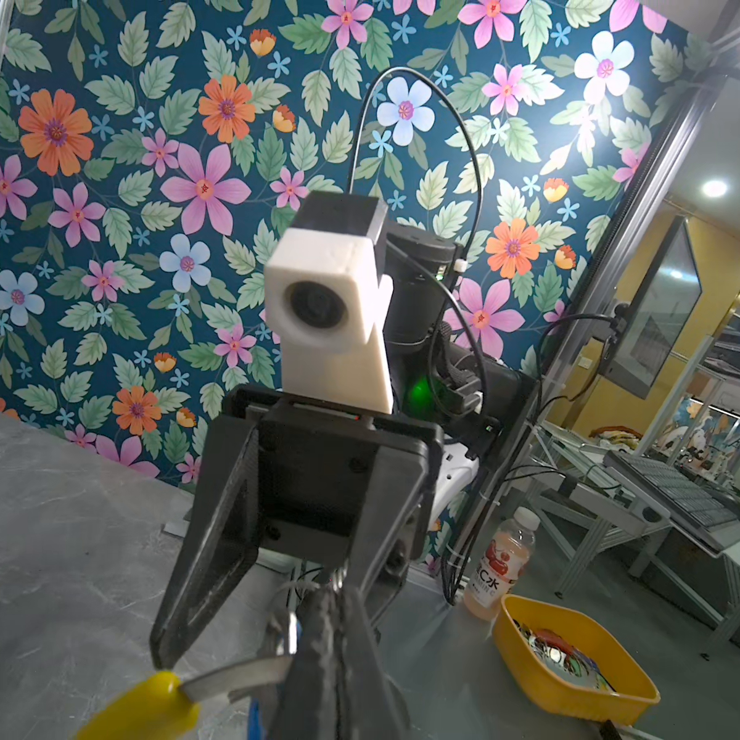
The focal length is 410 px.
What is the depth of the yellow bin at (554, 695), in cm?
62.7
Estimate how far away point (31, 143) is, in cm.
66.3
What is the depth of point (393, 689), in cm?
6.8
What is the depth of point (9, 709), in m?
0.355
